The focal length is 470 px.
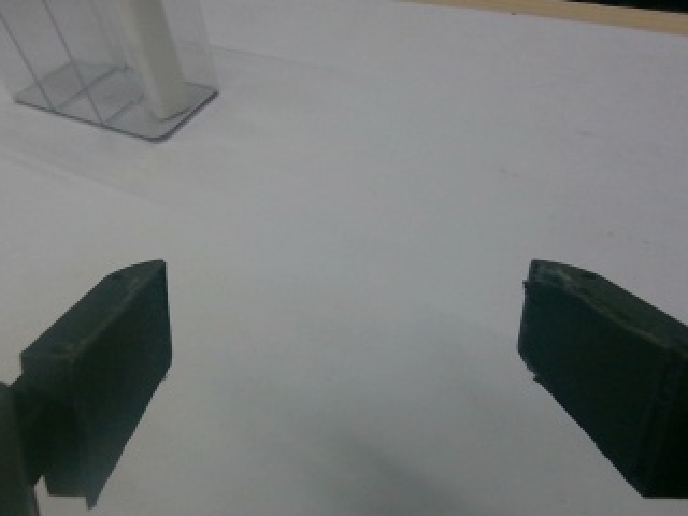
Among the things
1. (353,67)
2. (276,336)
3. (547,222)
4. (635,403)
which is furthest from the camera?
(353,67)

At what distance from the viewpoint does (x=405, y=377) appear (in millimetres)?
156

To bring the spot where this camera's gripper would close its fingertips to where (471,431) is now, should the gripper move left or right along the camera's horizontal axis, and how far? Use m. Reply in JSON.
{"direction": "right", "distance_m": 0.040}

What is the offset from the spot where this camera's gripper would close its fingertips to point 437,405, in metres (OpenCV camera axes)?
(0.030, 0.040, 0.037)

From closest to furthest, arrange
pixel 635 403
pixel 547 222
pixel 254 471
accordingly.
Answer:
1. pixel 635 403
2. pixel 254 471
3. pixel 547 222

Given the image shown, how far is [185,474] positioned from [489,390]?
97 millimetres

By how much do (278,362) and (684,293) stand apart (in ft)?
0.476

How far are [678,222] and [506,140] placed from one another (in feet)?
0.260

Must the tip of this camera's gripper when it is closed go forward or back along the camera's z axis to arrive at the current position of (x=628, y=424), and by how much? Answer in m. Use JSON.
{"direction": "back", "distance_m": 0.039}

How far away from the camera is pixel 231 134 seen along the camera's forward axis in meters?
0.250

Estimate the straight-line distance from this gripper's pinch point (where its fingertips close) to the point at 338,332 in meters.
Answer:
0.058

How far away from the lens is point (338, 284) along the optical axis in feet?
0.595

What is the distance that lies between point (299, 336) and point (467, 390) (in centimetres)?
5.8

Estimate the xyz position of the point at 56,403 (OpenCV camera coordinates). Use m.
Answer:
(-0.038, 0.019, 0.059)

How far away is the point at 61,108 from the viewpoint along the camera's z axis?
0.861ft

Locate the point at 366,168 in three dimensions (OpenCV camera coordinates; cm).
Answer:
(1.0, -4.3, 22.6)

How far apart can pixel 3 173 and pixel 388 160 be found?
0.205 metres

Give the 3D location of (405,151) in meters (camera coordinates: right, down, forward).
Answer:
(0.030, -0.052, 0.234)

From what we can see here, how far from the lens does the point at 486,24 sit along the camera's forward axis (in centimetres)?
32.0

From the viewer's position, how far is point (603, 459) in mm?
139

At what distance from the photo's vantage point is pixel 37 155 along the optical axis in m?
0.245

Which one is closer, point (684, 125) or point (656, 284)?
point (656, 284)

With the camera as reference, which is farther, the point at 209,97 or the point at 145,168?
the point at 209,97

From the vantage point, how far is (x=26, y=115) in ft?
0.899

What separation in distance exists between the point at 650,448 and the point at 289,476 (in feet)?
0.315

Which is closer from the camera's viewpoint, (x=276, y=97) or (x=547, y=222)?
(x=547, y=222)

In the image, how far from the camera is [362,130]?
0.247 metres
